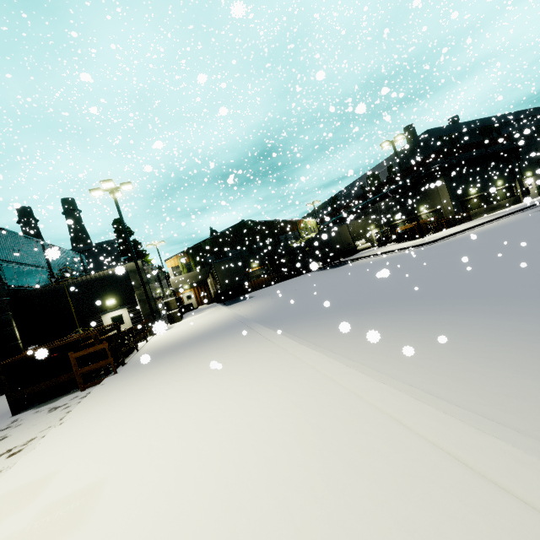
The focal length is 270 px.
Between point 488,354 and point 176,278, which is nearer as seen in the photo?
point 488,354

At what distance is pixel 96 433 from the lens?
4.65m

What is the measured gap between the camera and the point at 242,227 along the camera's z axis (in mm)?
41031

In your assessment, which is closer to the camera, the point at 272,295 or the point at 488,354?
the point at 488,354

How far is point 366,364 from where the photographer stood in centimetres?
455

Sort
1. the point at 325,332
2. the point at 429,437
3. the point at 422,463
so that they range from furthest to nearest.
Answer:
the point at 325,332 → the point at 429,437 → the point at 422,463

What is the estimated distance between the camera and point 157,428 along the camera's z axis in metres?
4.11

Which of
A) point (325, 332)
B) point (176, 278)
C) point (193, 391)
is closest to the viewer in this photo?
point (193, 391)

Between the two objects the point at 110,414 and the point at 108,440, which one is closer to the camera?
the point at 108,440

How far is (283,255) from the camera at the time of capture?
4278 centimetres

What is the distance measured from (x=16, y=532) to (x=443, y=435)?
4.27 metres

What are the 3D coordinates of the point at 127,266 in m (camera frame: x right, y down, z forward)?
(-9.20, -0.25, 17.47)

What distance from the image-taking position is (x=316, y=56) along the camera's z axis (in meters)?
8.35

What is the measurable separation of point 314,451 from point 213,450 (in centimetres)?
124

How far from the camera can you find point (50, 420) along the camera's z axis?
683 centimetres

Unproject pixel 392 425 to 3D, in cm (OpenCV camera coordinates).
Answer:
(116, 147, 255)

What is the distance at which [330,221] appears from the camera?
50844mm

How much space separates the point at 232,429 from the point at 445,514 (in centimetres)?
238

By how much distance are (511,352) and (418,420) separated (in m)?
2.16

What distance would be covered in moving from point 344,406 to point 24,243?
26.7m

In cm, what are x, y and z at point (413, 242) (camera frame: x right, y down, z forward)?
(1308, -249, 2455)

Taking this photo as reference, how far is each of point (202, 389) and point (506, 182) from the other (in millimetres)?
42213

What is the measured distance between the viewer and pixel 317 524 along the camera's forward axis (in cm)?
186
